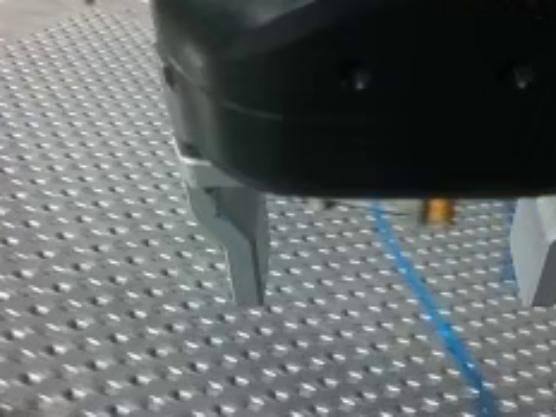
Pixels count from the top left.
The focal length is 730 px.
How far does the camera sit from the spot at pixel (135, 173) in inches? Answer: 19.1 inches
Say which is nearer to the lens: the spot at pixel (178, 317) or the spot at pixel (53, 185). Answer: The spot at pixel (178, 317)
In this picture, how far from the camera is the spot at pixel (437, 252) in inches? Answer: 19.0 inches
Guess how far the spot at pixel (106, 214) is from the lens. Measure in inches. Answer: 17.3 inches
Find the depth of the spot at pixel (173, 272). Measure in inches. Answer: 16.0 inches
distance camera the spot at pixel (154, 324)
Measure in inches. Answer: 14.4 inches
